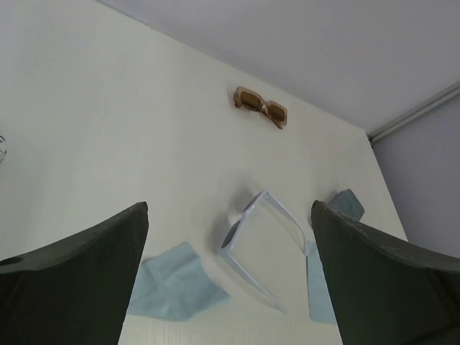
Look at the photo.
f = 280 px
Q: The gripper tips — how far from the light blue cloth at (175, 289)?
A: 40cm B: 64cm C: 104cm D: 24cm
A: D
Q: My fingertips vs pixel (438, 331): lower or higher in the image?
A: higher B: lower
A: A
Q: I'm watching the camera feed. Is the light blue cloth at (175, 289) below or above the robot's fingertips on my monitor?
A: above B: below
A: B
